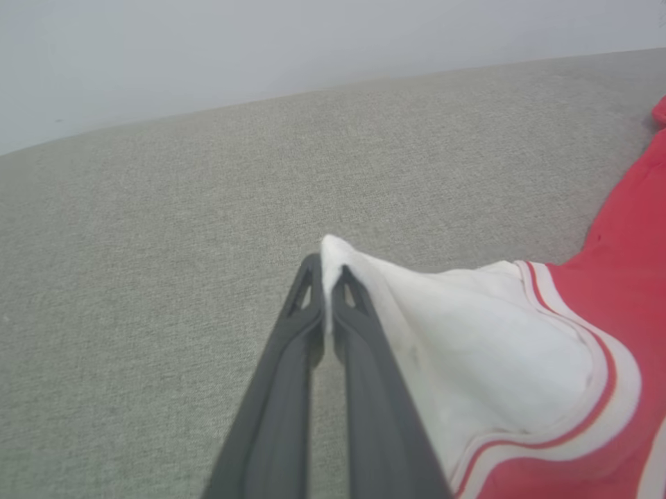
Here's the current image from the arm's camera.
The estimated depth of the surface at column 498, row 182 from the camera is 0.252m.
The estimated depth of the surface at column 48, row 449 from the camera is 0.166m.
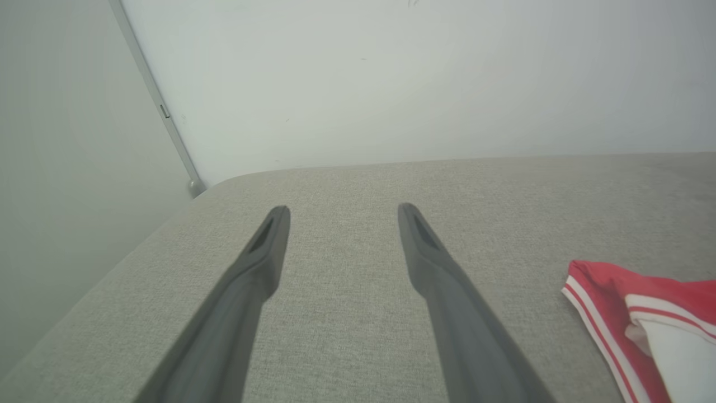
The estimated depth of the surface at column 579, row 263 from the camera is 0.211m.
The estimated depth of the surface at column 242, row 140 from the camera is 0.773m.
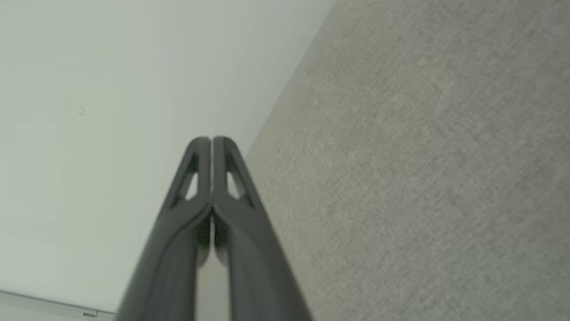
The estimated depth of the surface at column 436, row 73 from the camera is 0.234m.
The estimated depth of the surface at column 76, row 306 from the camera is 1.053m.
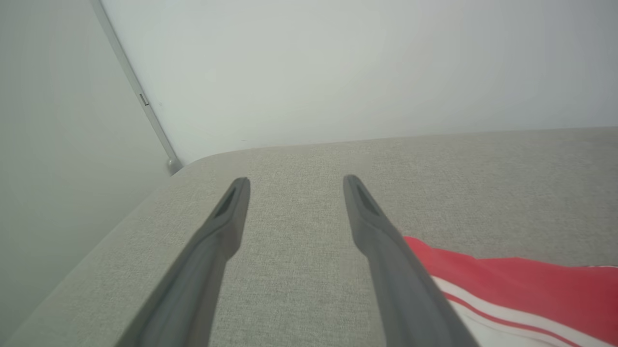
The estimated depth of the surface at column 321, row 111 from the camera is 0.656m.
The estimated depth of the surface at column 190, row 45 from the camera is 0.630m.
